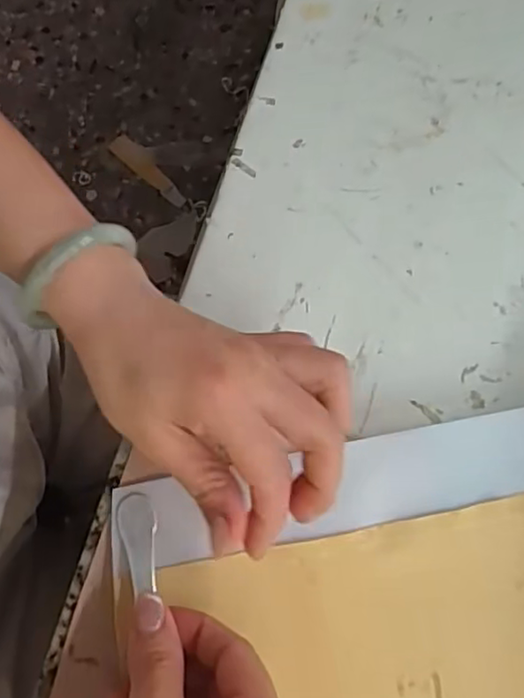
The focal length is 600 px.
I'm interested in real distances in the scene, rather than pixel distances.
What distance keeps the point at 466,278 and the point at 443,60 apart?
152 millimetres

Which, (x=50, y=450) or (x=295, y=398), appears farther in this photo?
(x=50, y=450)

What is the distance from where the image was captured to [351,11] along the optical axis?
1.324 ft

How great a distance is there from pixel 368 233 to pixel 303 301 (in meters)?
0.06

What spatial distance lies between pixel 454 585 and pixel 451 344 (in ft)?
0.41

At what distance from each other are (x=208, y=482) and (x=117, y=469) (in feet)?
0.23

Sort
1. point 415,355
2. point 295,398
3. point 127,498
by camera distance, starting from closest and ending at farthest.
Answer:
1. point 295,398
2. point 127,498
3. point 415,355

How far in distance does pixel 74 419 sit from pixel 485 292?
11.41 inches

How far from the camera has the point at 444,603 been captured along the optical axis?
1.046ft

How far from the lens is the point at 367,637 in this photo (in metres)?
0.31

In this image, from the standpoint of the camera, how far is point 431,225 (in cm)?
38.3

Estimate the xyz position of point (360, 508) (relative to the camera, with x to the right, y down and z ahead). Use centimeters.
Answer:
(4.5, 7.5, 31.6)

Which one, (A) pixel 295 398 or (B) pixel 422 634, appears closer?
(A) pixel 295 398

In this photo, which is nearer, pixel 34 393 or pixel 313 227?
pixel 313 227

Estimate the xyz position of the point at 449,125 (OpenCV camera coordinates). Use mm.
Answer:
(118, -146, 398)

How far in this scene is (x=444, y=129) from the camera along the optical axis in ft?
1.30

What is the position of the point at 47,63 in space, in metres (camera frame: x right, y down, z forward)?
(-0.447, -0.598, 1.148)

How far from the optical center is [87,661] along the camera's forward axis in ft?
0.96

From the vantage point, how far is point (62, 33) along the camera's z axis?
1.16 meters

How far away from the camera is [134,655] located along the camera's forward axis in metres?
0.26

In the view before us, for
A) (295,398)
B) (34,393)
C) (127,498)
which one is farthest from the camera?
(34,393)

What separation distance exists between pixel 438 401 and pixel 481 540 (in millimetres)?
74

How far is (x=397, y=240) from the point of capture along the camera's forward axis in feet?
1.24
